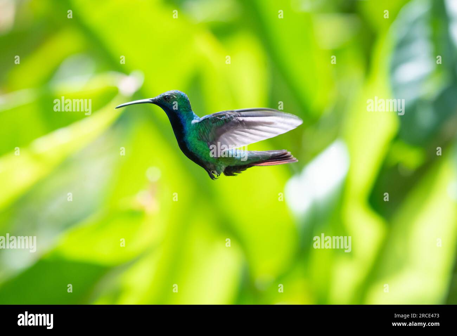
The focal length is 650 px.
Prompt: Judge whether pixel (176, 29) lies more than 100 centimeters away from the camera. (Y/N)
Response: N

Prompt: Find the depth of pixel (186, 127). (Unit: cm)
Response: 36.9 centimeters or so.

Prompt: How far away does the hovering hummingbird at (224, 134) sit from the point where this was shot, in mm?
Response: Maybe 365 millimeters.

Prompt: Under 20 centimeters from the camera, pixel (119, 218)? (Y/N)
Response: N

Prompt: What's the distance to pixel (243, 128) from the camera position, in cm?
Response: The depth is 35.9 centimeters.

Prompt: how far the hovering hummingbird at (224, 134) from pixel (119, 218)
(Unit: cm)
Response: approx 18.4 centimeters

